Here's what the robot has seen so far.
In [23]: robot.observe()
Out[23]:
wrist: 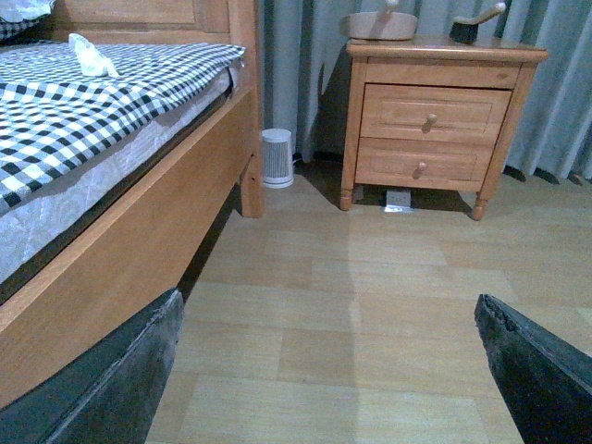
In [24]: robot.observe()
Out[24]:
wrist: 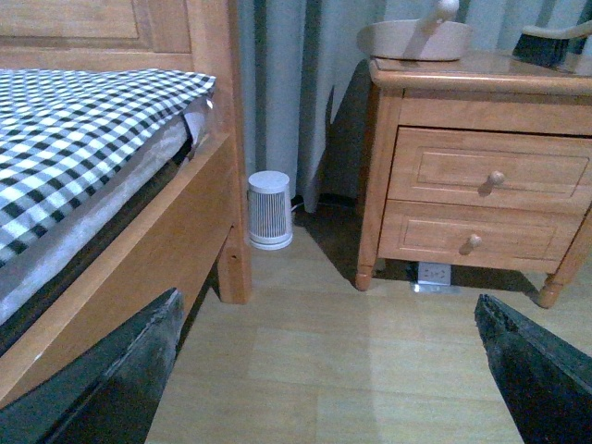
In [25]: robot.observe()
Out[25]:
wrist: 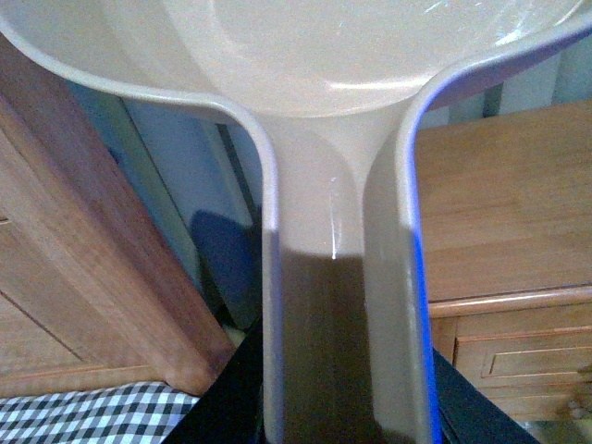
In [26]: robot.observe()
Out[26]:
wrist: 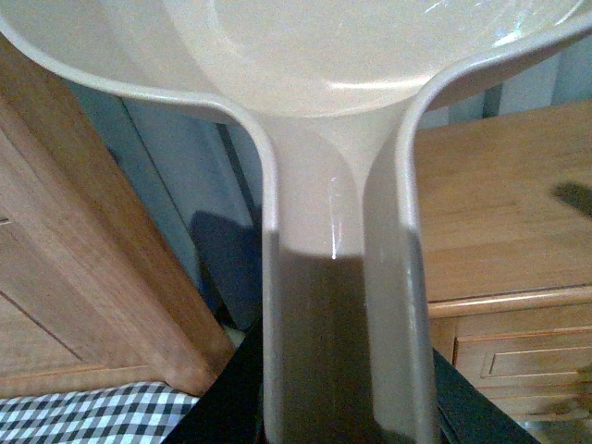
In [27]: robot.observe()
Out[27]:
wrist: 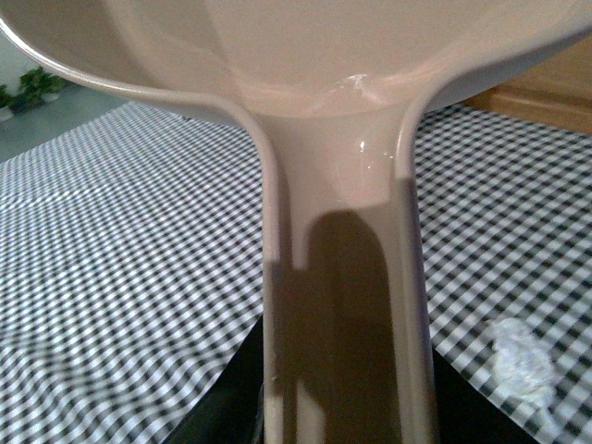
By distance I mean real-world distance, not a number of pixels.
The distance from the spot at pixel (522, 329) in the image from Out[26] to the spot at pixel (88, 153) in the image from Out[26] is 48.9 cm.
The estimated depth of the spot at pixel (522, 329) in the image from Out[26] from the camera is 44.0 cm.
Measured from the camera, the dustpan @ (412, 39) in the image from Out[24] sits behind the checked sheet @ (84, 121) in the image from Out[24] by 43.1 cm.
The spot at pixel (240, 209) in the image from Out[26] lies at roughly 83.6 cm from the camera.
